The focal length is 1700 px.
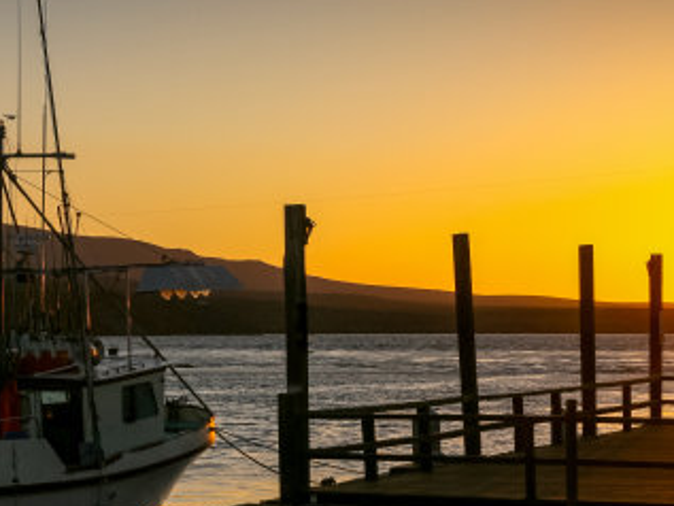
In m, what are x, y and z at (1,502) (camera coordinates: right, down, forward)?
(-5.29, 3.93, 26.50)

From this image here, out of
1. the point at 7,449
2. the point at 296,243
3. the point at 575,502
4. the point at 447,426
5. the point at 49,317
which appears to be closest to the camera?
the point at 575,502

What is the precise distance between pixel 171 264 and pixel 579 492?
1551cm

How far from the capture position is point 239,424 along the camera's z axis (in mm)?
73467

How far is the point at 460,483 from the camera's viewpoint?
2136 centimetres

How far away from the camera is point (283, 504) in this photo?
20.5m

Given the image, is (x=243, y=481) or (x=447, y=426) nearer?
(x=243, y=481)

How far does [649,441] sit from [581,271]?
689 cm

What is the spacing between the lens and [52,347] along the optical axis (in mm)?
30117

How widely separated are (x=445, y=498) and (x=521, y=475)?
292cm

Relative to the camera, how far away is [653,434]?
29649 millimetres

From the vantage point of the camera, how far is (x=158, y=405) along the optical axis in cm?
3159

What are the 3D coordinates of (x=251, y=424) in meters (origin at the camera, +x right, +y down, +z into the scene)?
(-3.70, 7.44, 73.48)

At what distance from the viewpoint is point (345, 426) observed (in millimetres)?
67180

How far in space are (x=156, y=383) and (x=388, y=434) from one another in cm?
4562

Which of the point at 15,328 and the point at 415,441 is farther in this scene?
the point at 15,328

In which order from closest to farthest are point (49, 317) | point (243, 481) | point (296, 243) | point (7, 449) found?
point (296, 243)
point (7, 449)
point (49, 317)
point (243, 481)

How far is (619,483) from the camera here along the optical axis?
21.0 metres

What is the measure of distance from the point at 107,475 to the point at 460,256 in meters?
7.35

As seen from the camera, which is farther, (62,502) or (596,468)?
(62,502)

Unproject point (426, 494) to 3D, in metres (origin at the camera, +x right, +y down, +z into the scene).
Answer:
(1.05, 2.84, 19.85)

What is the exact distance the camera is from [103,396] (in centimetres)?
2931

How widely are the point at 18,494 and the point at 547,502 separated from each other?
35.0ft
